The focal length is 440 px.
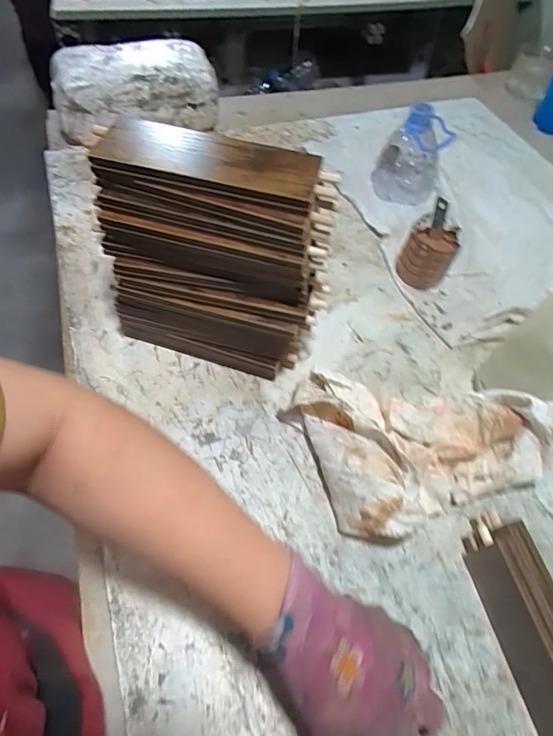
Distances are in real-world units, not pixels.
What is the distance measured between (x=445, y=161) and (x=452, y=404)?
51.0 cm

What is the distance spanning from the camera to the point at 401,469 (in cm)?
41.8

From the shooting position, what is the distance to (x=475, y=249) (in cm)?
64.0

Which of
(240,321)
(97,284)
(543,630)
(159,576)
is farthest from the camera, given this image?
(97,284)

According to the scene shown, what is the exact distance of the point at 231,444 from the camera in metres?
0.459

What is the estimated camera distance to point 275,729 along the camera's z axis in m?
0.333

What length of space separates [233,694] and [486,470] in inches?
11.65

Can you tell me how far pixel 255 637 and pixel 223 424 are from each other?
23.6cm

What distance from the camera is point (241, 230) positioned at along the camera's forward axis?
0.369 metres

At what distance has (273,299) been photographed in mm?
427

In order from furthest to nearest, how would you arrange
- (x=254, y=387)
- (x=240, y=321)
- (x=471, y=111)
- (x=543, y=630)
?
(x=471, y=111) → (x=254, y=387) → (x=240, y=321) → (x=543, y=630)

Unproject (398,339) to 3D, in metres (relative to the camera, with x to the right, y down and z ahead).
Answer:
(0.152, -0.036, 0.553)

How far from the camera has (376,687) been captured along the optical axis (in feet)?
0.900

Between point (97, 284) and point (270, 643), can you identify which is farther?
point (97, 284)

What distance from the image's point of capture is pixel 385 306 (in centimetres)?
58.4

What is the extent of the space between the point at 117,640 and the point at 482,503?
0.353 m

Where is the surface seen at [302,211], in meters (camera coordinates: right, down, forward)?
(0.020, -0.124, 0.354)

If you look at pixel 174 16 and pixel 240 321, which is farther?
pixel 174 16

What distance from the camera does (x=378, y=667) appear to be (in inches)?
11.08

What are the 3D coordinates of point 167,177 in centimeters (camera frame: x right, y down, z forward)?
(-8.8, -15.4, 35.8)

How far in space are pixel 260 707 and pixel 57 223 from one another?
2.082ft

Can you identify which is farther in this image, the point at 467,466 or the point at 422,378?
the point at 422,378

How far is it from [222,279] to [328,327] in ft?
0.596
